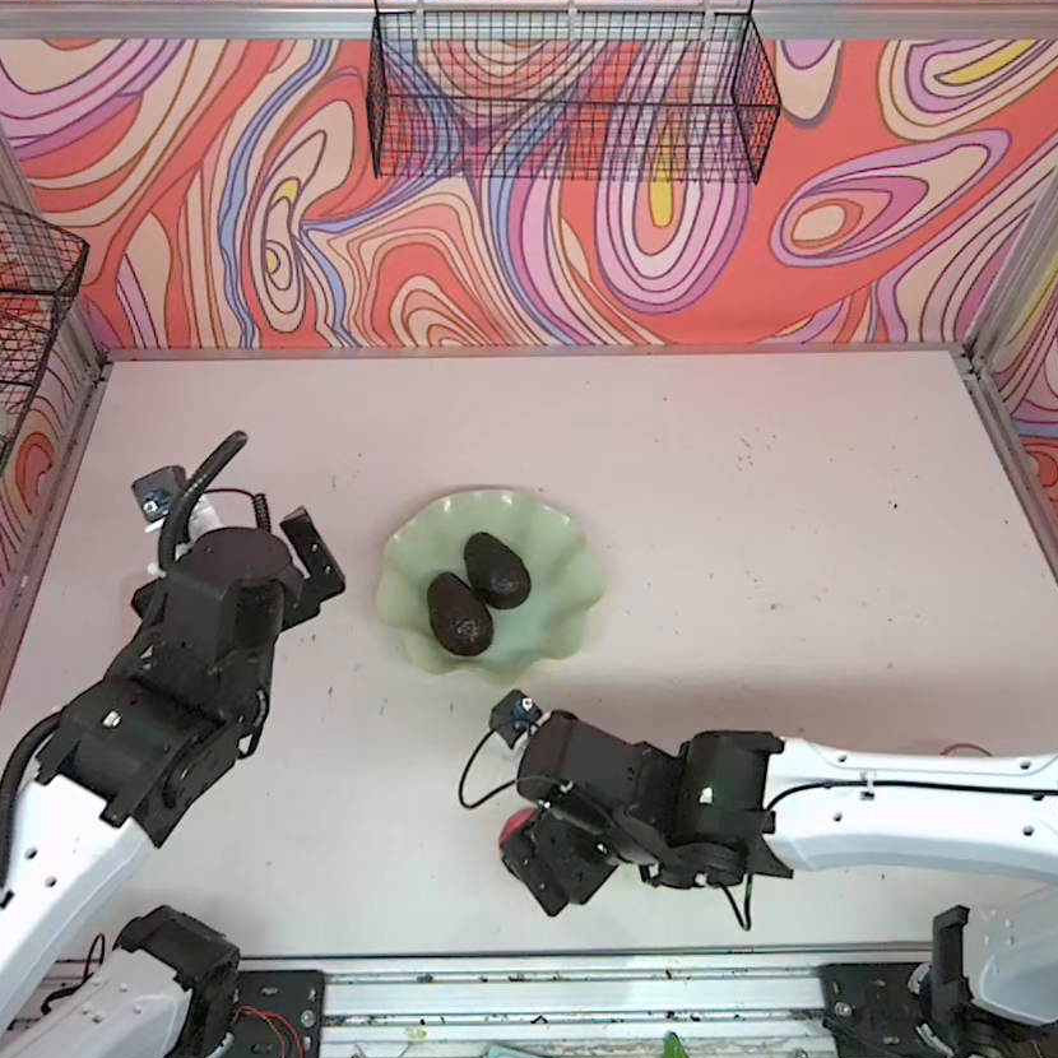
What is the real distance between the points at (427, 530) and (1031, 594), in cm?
66.3
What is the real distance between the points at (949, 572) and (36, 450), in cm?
107.4
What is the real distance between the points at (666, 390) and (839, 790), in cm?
74.1
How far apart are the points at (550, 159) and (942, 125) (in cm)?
43.9
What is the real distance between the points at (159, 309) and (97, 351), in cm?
11.0
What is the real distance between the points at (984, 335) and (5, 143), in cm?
122.7
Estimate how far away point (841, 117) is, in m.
1.037
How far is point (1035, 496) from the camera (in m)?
1.157
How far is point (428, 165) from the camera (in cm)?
107.4
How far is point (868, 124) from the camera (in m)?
1.047
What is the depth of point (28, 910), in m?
0.446
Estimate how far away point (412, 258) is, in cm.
116.7
